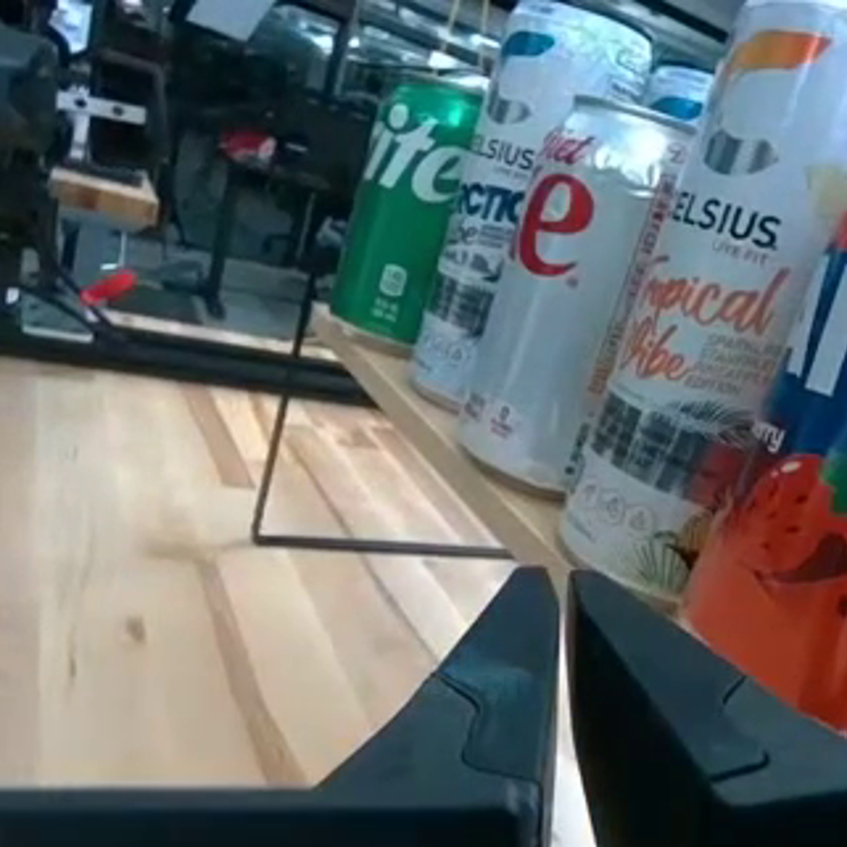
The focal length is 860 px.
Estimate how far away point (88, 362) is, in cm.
68.1
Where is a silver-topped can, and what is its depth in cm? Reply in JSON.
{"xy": [573, 54], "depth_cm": 30.0}
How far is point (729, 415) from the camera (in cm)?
20.7
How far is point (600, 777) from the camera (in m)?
0.09
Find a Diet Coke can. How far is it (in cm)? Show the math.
Location: (616, 149)
Edges: (500, 470), (629, 104)
Apparent span = sqrt((629 - 500)**2 + (470 - 104)**2) = 388 px
Real span ~ 11.5 cm
Depth = focal length * real span / apparent span = 860 * 11.5 / 388 = 25.5 cm
